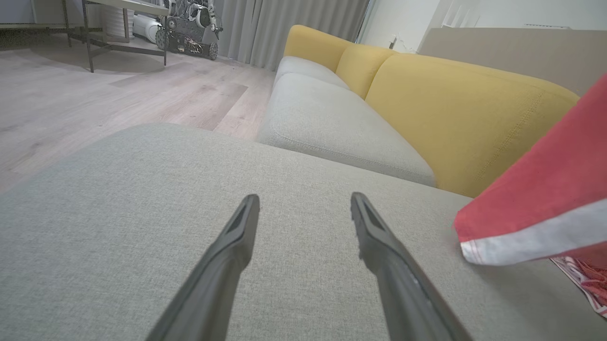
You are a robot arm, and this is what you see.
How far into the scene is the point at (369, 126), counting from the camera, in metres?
0.8 m
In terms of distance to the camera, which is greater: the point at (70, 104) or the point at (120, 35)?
the point at (120, 35)
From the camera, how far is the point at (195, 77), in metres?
2.0 m
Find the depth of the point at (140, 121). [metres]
1.1 m
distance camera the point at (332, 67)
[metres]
2.6 m
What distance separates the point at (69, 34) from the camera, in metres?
1.8 m
